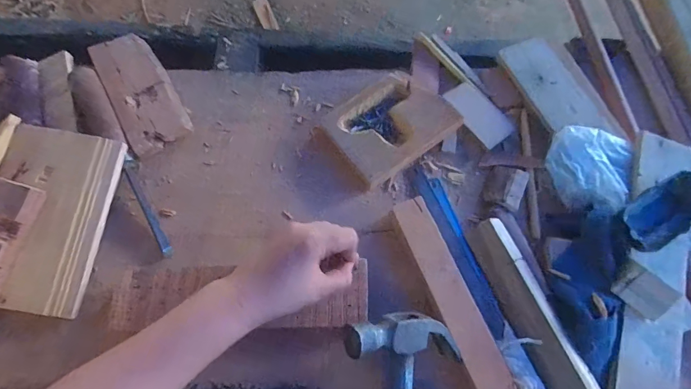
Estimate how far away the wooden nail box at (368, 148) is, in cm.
48.4
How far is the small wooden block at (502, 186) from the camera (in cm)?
46.5
